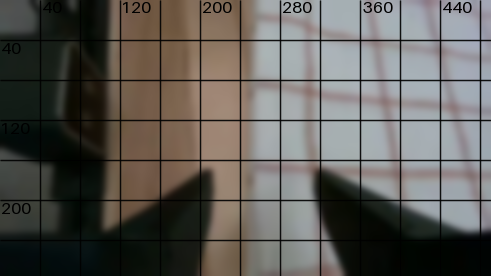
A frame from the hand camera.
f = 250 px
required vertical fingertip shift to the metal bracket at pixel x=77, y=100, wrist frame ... up 1.3 inches
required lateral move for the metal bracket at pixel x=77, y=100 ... left
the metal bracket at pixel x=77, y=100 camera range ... 4.3 inches
